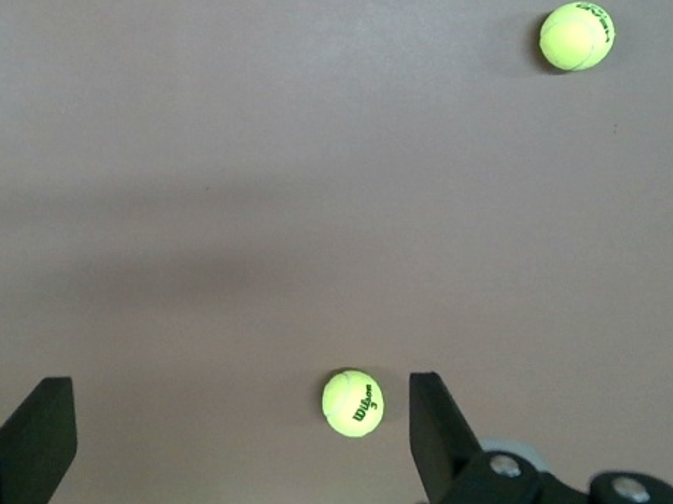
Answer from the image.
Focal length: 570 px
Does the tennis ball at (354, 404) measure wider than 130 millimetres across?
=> No.
